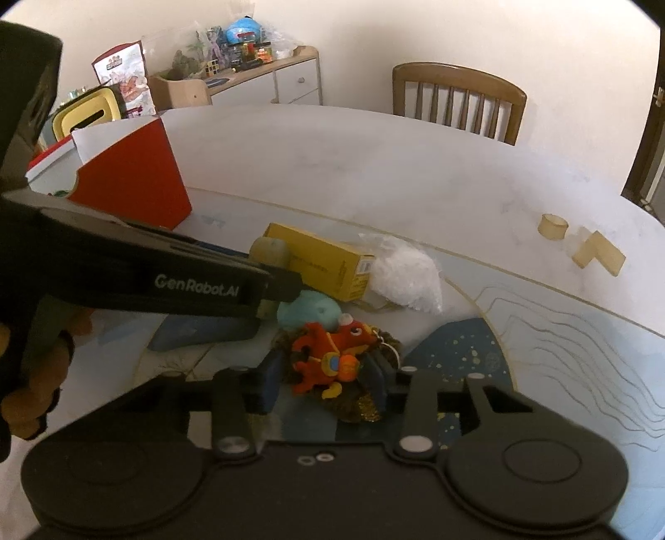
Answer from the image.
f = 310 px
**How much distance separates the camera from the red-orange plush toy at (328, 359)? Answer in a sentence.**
That's 140 millimetres.

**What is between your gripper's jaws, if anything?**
A small red-orange toy figure.

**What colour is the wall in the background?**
The wall is a cream or off-white colour.

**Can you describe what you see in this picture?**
Your black gripper is at a pale round table with a small pile of items including a red-orange toy, a yellow box and a clear plastic bag, while another black device labelled GenRobot.AI reaches in from the left and a wooden chair and a cabinet stand behind.

